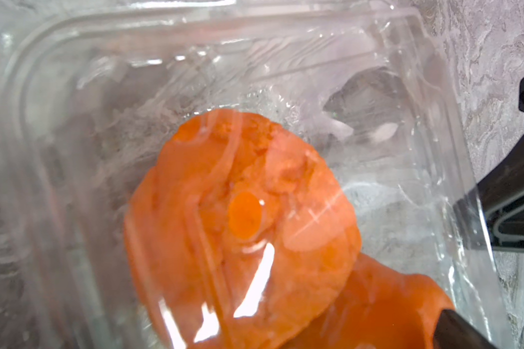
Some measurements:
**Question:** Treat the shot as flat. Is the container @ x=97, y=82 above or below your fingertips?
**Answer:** above

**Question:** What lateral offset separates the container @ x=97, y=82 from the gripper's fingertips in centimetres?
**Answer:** 6.2 left

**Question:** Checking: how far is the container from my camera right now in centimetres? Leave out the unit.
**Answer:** 11.7

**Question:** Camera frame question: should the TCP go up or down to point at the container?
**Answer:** up

